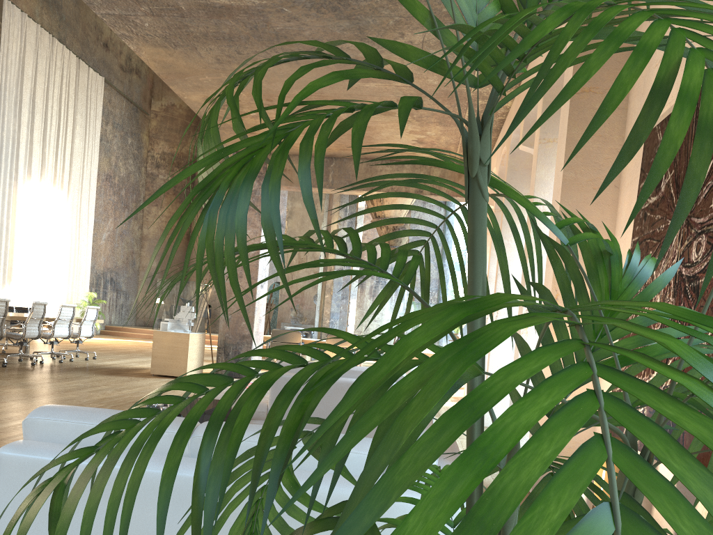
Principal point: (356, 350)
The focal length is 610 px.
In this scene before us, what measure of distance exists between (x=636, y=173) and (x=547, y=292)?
11.5ft

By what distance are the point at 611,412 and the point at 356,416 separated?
0.70 feet

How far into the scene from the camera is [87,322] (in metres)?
11.5

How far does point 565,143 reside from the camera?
4.17 meters

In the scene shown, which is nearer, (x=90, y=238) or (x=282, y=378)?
(x=282, y=378)

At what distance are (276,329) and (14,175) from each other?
9.75m

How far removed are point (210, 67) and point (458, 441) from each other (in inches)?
197

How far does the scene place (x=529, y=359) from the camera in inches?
13.6

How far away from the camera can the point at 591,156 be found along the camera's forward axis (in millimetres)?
4133

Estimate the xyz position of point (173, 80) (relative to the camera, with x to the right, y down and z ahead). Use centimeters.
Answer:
(-223, -329, 746)

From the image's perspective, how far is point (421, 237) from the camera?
16.5m

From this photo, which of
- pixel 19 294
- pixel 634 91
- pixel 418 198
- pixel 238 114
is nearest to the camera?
pixel 238 114

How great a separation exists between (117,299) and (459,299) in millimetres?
24548

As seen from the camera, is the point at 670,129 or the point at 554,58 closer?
the point at 670,129

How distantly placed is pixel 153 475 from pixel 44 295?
19.0 meters

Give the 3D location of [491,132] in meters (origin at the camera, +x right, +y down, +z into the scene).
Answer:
(0.15, -0.25, 0.69)

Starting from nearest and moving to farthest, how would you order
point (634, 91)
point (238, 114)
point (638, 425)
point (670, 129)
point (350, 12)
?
point (638, 425) < point (670, 129) < point (238, 114) < point (634, 91) < point (350, 12)

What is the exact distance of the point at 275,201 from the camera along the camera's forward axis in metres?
0.61

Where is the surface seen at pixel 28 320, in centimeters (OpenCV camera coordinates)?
(-517, -46, 963)

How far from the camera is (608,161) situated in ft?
13.5

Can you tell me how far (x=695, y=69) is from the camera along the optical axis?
1.22 ft

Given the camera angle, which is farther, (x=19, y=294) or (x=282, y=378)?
(x=19, y=294)

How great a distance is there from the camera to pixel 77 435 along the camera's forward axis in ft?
5.97
